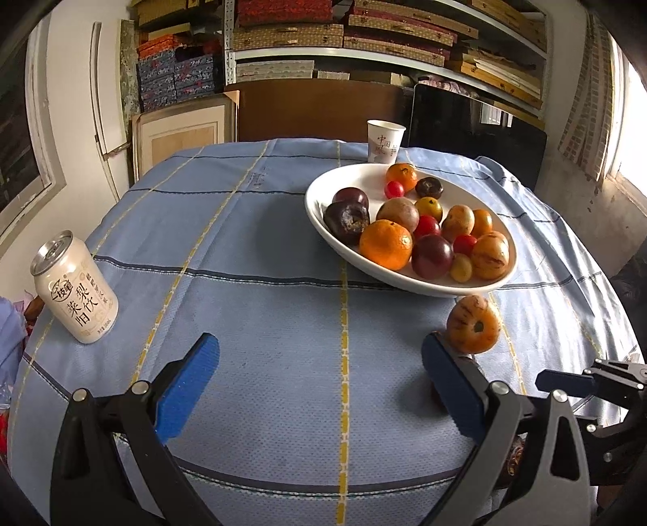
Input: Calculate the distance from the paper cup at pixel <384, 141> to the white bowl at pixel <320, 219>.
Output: 26.8 cm
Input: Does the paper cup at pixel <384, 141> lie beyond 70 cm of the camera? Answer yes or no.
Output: no
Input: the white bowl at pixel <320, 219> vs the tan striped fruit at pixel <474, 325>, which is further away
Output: the white bowl
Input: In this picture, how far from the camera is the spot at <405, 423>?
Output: 13.3 cm
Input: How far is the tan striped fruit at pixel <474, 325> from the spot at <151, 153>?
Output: 152.1 cm
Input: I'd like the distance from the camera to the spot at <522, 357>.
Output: 16.2 cm
